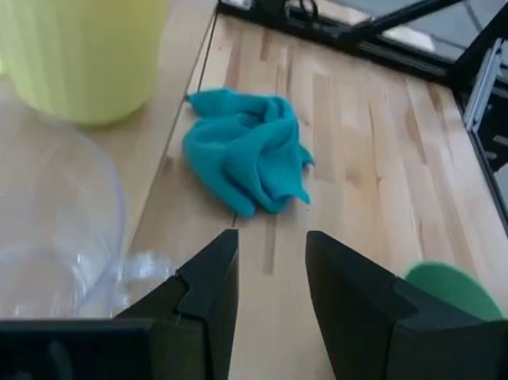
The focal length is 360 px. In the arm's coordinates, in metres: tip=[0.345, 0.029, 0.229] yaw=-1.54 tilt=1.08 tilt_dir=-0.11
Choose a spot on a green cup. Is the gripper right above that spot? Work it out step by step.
Green cup: at (437, 278)
Spot straight below the gripper: (219, 332)
Error right in the picture ≈ 0.165 m
Error up in the picture ≈ 0.061 m
Picture right, in the arm's axes = (cos(yaw), sin(yaw)) = (cos(-1.54), sin(-1.54)) = (0.031, -1.000)
Picture up, in the arm's axes = (-sin(yaw), cos(yaw)) = (1.000, 0.031)
Move = error right × picture right + error up × picture up = 0.165 × (0.031, -1.000) + 0.061 × (1.000, 0.031) = (0.066, -0.163) m
New position = tip + move = (0.345, 0.029) + (0.066, -0.163) = (0.411, -0.134) m
Distance to move = √(0.066² + (-0.163)²) = 0.176 m
Lined up (within 0.02 m)? 0.176 ≥ 0.02, so no
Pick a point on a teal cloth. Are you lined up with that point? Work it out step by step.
Teal cloth: at (246, 155)
Spot straight below the gripper: (219, 332)
Error right in the picture ≈ 0.035 m
Error up in the picture ≈ 0.199 m
Picture right, in the arm's axes = (cos(yaw), sin(yaw)) = (cos(-1.54), sin(-1.54)) = (0.031, -1.000)
Picture up, in the arm's axes = (-sin(yaw), cos(yaw)) = (1.000, 0.031)
Move = error right × picture right + error up × picture up = 0.035 × (0.031, -1.000) + 0.199 × (1.000, 0.031) = (0.200, -0.029) m
New position = tip + move = (0.345, 0.029) + (0.200, -0.029) = (0.545, 0.000) m
Distance to move = √(0.200² + (-0.029)²) = 0.202 m
Lined up (within 0.02 m)? 0.202 ≥ 0.02, so no
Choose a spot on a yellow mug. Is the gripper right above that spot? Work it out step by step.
Yellow mug: at (76, 25)
Spot straight below the gripper: (219, 332)
Error right in the picture ≈ -0.084 m
Error up in the picture ≈ 0.096 m
Picture right, in the arm's axes = (cos(yaw), sin(yaw)) = (cos(-1.54), sin(-1.54)) = (0.031, -1.000)
Picture up, in the arm's axes = (-sin(yaw), cos(yaw)) = (1.000, 0.031)
Move = error right × picture right + error up × picture up = -0.084 × (0.031, -1.000) + 0.096 × (1.000, 0.031) = (0.093, 0.087) m
New position = tip + move = (0.345, 0.029) + (0.093, 0.087) = (0.438, 0.116) m
Distance to move = √(0.093² + 0.087²) = 0.127 m
Lined up (within 0.02 m)? 0.127 ≥ 0.02, so no
